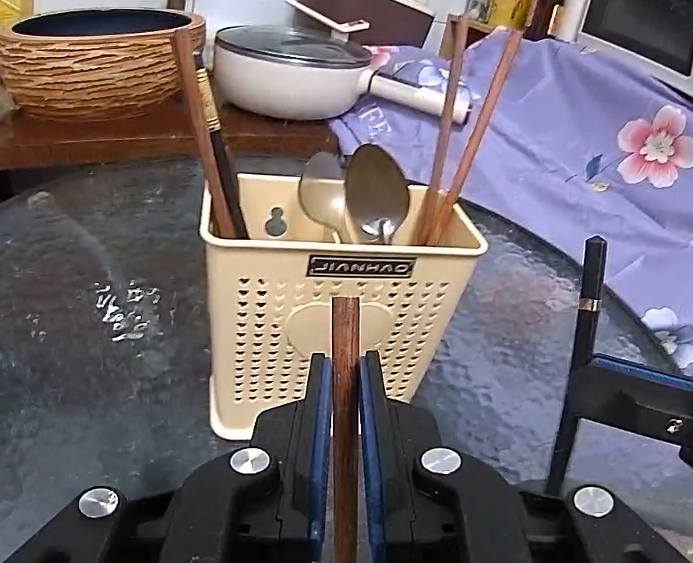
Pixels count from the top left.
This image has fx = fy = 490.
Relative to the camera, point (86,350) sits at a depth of 33.9 cm.
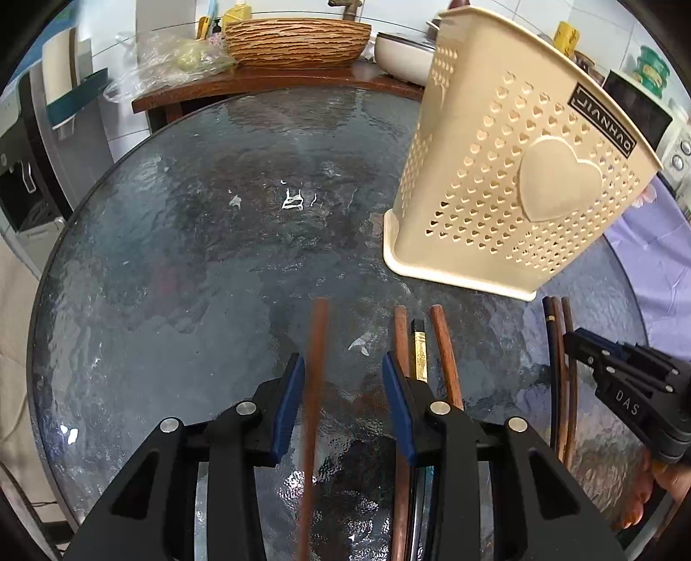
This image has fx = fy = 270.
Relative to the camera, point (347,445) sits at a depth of 11.3 cm.
